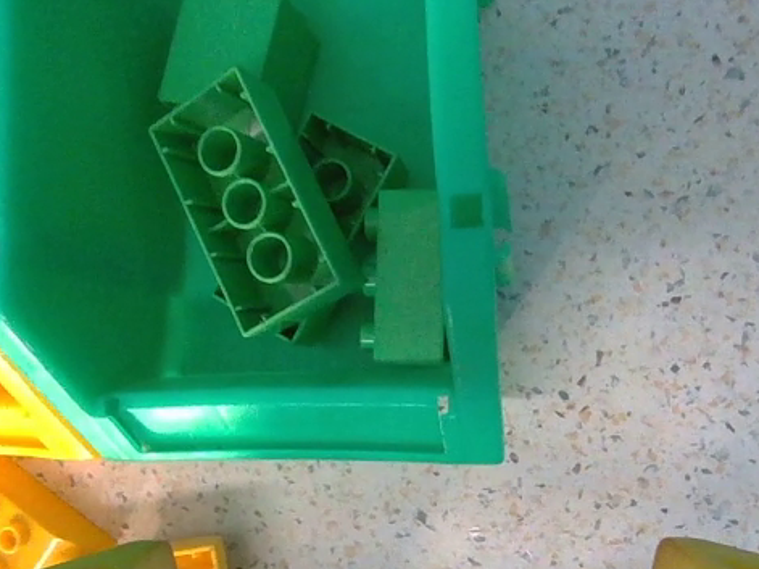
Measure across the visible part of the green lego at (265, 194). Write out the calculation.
Actual size ≈ 3.6 cm
Edge pixels: (193, 229), (313, 173)
Size in the image = √((313 - 193)² + (229 - 173)²) = 132 px
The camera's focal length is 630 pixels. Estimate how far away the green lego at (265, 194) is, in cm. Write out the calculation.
Depth = focal length × actual size / size in the image = 630 × 3.6 / 132 = 17.2 cm
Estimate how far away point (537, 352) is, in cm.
19.6
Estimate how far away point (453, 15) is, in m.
0.126
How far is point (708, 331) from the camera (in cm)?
18.5
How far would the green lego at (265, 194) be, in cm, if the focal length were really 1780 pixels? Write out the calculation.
Depth = focal length × actual size / size in the image = 1780 × 3.6 / 132 = 48.5 cm
